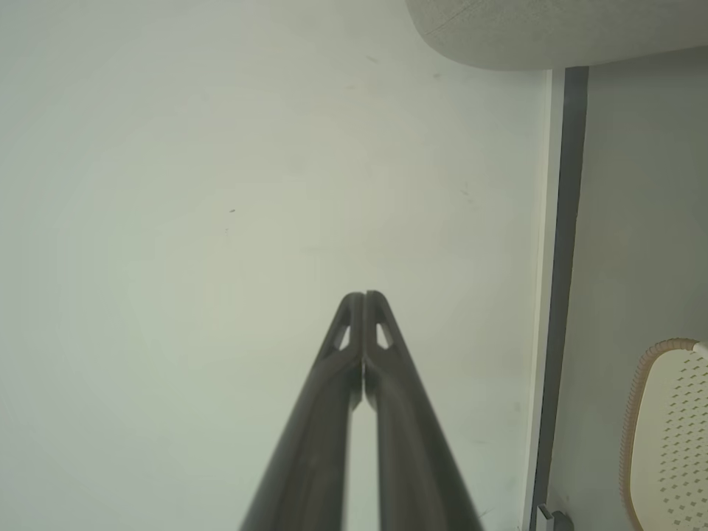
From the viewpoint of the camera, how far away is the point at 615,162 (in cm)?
50.7

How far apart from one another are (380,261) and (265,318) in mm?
218

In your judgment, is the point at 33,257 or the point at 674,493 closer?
the point at 674,493

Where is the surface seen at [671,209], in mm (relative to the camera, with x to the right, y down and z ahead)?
(399, -71, 427)

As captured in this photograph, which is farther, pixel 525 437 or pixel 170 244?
pixel 525 437

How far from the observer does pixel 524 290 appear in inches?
26.04

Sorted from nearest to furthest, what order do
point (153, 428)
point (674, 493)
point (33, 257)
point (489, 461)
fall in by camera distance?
point (674, 493) → point (33, 257) → point (153, 428) → point (489, 461)

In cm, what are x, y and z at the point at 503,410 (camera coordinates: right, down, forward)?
(32.4, 31.4, 74.0)

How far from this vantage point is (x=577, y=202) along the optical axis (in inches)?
23.29

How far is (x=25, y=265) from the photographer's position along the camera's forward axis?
1.788 ft

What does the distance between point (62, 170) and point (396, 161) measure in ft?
1.536

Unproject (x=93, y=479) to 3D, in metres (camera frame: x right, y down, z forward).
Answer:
(-0.489, 0.401, 0.660)

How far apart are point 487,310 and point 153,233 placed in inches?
22.74

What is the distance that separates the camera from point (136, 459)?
660 mm

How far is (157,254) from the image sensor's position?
56.7cm

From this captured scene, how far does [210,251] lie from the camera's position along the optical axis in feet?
1.887

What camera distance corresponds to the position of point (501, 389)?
723mm

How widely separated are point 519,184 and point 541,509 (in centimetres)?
71.6

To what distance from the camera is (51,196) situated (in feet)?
1.724

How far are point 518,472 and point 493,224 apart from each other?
23.97 inches

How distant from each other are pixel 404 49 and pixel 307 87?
0.484 feet

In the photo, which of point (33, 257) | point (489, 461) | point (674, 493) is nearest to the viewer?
point (674, 493)
